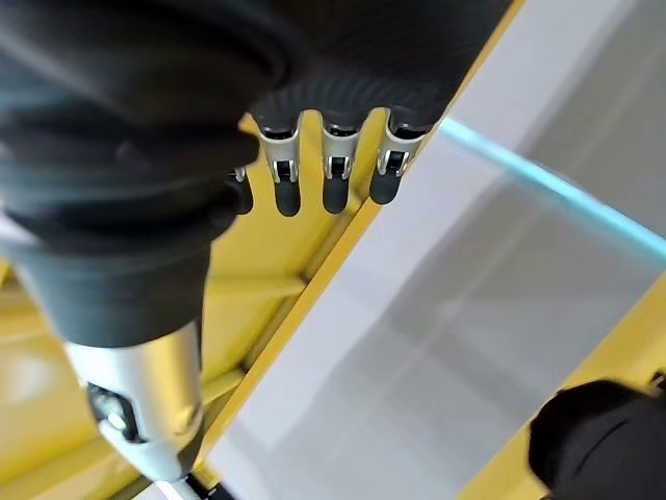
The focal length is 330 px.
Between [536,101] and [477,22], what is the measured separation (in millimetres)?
699

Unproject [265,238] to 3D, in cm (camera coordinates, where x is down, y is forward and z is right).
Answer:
(-3.1, 35.7, -5.6)

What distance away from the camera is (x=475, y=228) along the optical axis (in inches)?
24.95

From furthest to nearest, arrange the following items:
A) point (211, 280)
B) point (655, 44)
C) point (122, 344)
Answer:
point (655, 44), point (211, 280), point (122, 344)

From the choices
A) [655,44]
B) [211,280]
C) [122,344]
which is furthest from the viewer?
[655,44]

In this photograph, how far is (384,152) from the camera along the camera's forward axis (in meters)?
0.137

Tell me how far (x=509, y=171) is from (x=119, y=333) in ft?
2.316

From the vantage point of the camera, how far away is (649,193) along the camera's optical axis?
21.36 inches

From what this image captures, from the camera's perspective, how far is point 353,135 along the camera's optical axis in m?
0.143

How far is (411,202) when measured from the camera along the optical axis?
0.674 meters

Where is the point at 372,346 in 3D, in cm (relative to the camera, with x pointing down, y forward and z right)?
(17.1, 69.9, 11.7)

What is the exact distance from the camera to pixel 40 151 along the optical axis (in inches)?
1.78

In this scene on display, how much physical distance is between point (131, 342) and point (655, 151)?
31.13 inches

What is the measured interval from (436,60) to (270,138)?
81 mm

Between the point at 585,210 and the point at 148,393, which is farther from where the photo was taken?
the point at 585,210

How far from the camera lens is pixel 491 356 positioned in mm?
622

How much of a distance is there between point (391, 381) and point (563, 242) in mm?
412

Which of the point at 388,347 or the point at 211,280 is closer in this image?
the point at 211,280

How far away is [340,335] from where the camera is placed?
2.370 feet

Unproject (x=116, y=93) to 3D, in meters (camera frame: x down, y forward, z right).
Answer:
(-0.023, 0.043, -0.026)

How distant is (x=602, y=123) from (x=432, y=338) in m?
0.479

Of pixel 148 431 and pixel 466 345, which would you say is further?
pixel 466 345

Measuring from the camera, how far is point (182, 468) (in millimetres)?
84
